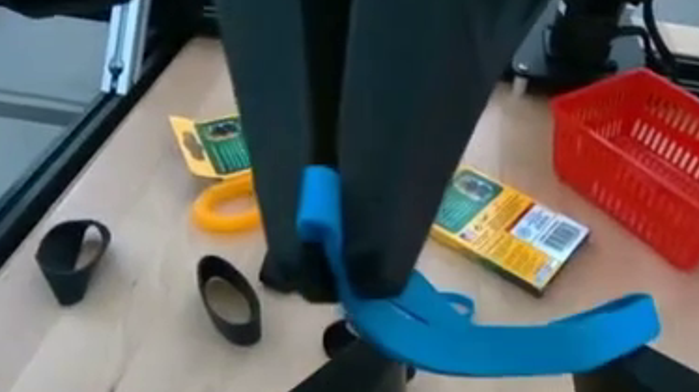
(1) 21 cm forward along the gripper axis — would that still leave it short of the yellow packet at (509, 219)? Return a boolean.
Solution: true
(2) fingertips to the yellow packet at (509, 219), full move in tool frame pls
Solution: right by 3.4 cm, down by 6.8 cm, forward by 28.1 cm
